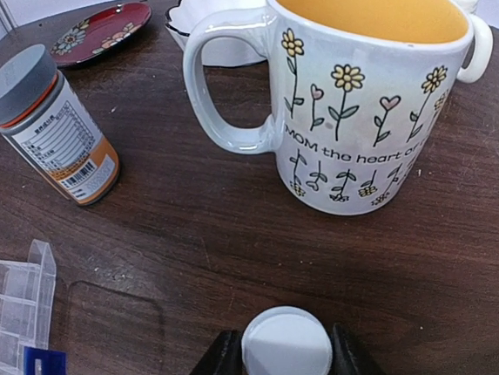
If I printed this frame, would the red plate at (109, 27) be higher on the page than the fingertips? Yes.
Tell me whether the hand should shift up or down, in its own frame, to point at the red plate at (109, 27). Up.
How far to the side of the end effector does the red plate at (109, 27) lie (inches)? Left 9.6 in.
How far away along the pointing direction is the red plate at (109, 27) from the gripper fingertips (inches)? Around 12.8 in.
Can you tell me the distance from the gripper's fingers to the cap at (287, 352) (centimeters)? Around 0.9 cm.
